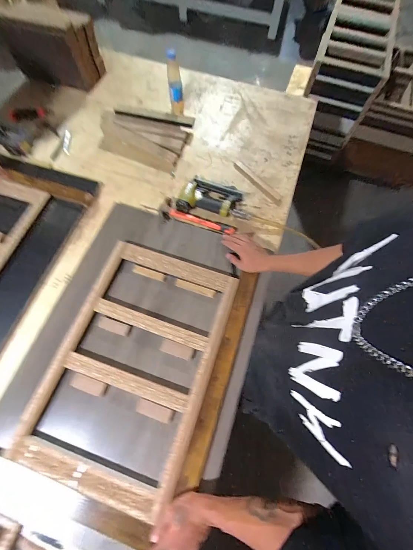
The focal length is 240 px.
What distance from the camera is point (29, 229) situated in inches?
28.83

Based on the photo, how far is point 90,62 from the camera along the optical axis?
3.152 ft

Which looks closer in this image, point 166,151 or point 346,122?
point 166,151

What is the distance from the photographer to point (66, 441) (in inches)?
21.58

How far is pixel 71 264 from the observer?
726 millimetres

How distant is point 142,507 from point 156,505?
29mm

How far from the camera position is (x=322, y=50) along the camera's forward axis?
1370 millimetres

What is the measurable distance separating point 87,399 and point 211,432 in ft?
0.994

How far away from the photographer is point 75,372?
595mm

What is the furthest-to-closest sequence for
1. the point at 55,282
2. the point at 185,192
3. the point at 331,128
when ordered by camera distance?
the point at 331,128, the point at 185,192, the point at 55,282

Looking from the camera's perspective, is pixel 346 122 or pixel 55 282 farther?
pixel 346 122

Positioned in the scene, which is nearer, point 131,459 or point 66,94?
point 131,459

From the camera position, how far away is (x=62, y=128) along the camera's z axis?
0.918 meters

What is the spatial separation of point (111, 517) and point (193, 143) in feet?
3.610

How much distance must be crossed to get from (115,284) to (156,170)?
1.481 feet

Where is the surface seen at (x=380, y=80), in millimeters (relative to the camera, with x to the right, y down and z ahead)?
(993, -1106, 1386)

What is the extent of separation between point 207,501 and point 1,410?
1.632ft

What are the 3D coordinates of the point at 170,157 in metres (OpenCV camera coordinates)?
(-0.131, -0.429, 0.885)

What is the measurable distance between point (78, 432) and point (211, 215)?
68.3 cm

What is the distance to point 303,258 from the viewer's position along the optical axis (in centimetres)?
60.0

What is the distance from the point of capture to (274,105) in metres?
1.010

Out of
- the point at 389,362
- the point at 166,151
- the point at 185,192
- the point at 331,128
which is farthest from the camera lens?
the point at 331,128

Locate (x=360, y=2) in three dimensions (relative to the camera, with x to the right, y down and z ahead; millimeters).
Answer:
(967, -1709, 1525)
